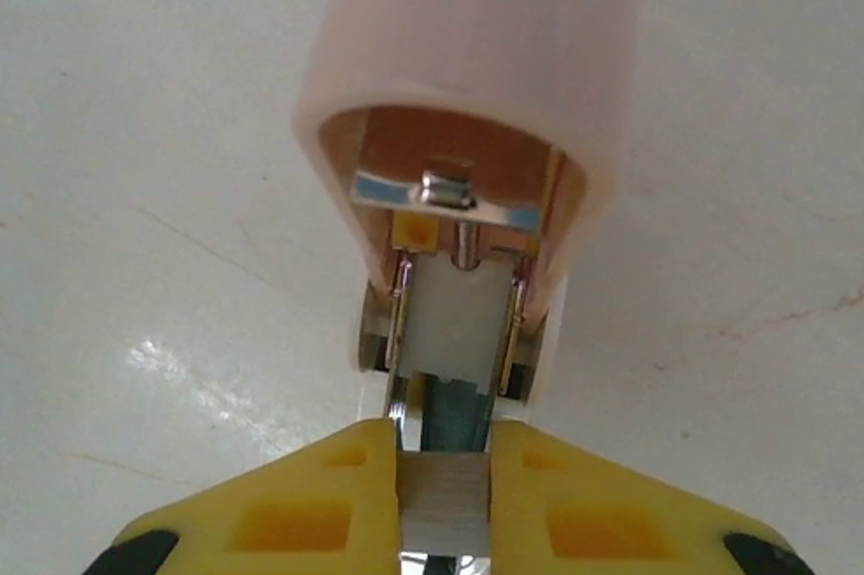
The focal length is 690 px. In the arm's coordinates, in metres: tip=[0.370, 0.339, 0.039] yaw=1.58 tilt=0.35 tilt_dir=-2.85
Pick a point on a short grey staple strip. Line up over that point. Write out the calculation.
Short grey staple strip: pixel (446, 493)
Spot straight below the gripper: (448, 456)
Gap right in the picture ≈ 0.001 m
Gap up in the picture ≈ 0.001 m
Picture right, in the arm's axes = (cos(yaw), sin(yaw)) = (cos(1.58), sin(1.58)) = (-0.009, 1.000)
Picture up, in the arm's axes = (-sin(yaw), cos(yaw)) = (-1.000, -0.009)
Move = gap right × picture right + gap up × picture up = 0.001 × (-0.009, 1.000) + 0.001 × (-1.000, -0.009) = (-0.001, 0.001) m
New position = tip + move = (0.370, 0.339) + (-0.001, 0.001) = (0.369, 0.340) m
Distance to move = √((-0.001)² + 0.001²) = 0.001 m
Already lined up (within 0.02 m)? 0.001 < 0.02, so yes
